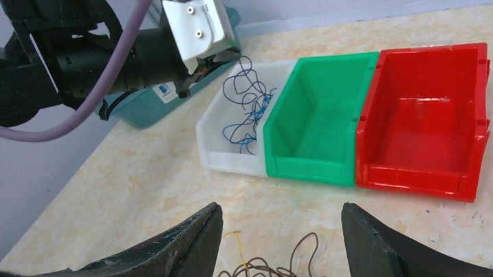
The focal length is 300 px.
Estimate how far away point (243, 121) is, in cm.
49.1
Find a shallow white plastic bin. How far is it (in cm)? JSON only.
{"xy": [223, 158], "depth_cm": 43.4}
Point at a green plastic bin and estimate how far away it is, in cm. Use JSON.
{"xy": [311, 123], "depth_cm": 46.6}
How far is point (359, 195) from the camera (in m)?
0.367
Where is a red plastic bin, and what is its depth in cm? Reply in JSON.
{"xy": [423, 125], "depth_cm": 39.2}
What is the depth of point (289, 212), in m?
0.389
